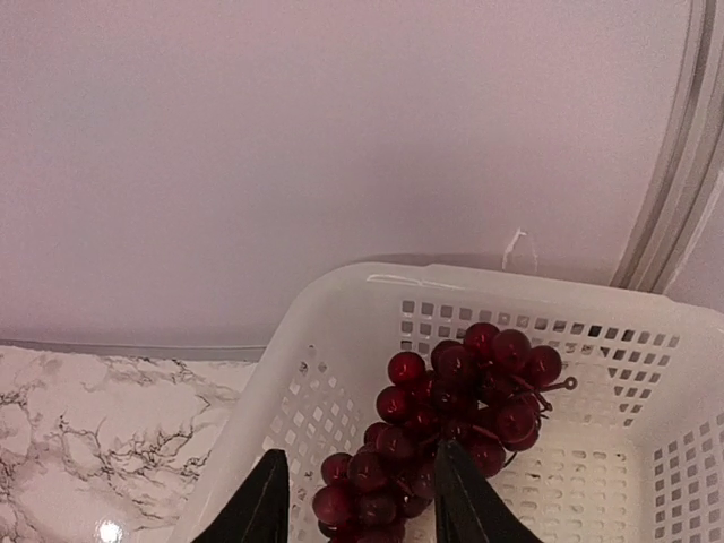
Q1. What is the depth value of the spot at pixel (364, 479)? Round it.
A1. 5 in.

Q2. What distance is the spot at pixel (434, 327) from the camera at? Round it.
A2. 8 in.

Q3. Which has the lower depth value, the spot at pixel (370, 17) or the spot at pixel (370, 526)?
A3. The spot at pixel (370, 526).

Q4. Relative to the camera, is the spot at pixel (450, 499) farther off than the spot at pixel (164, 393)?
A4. No.

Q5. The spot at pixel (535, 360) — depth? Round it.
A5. 7 in.

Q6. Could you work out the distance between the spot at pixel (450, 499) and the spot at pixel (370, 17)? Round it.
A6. 7 in.

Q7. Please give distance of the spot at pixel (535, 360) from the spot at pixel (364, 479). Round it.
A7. 4 in.

